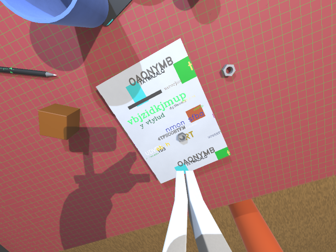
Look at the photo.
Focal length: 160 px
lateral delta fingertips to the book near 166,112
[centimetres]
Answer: Left: 1.4 centimetres
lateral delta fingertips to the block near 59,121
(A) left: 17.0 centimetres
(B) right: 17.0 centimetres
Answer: (A) left: 17.0 centimetres
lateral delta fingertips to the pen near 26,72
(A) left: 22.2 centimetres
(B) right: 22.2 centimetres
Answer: (A) left: 22.2 centimetres
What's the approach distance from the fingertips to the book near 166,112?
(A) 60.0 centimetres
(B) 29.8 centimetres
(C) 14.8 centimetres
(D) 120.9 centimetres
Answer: (C) 14.8 centimetres
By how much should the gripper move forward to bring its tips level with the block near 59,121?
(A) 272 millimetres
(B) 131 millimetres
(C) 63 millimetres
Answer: (B) 131 millimetres
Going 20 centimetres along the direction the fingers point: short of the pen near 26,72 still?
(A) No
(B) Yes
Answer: (A) No
